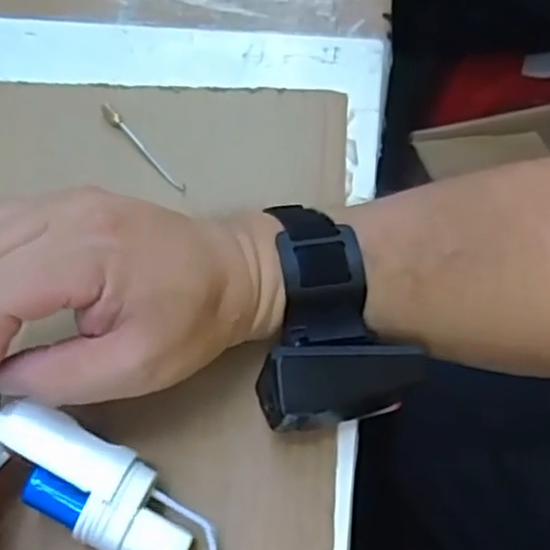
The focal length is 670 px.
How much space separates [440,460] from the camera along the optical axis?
0.520 metres

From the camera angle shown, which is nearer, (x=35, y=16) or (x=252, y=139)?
(x=252, y=139)

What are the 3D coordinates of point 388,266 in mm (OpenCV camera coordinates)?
(48, -4, 301)

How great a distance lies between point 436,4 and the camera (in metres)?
0.834

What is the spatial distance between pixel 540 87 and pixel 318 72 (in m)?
0.634

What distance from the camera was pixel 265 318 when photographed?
11.51 inches

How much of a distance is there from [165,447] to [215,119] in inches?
9.12

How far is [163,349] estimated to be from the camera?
9.92 inches

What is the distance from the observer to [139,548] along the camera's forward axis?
0.258 metres

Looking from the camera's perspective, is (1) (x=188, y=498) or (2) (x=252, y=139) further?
(2) (x=252, y=139)

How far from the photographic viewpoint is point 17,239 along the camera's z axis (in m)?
0.238

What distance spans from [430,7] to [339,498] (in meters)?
0.711

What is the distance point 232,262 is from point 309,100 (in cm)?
20.6

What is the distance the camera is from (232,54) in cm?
47.7

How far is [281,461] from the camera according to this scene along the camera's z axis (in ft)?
0.995

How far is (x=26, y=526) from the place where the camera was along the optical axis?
28.0cm

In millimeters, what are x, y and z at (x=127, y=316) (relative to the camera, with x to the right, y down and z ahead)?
(-55, 15, 244)

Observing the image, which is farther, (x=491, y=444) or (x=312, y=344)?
(x=491, y=444)

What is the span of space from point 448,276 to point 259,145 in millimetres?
192

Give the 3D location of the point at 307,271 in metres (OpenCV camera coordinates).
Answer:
(0.012, -0.002, 0.290)

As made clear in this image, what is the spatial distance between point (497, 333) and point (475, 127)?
576 millimetres

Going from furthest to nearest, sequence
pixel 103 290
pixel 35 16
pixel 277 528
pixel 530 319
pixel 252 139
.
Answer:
pixel 35 16
pixel 252 139
pixel 530 319
pixel 277 528
pixel 103 290

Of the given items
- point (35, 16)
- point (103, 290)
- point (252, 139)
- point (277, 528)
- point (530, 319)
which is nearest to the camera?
point (103, 290)
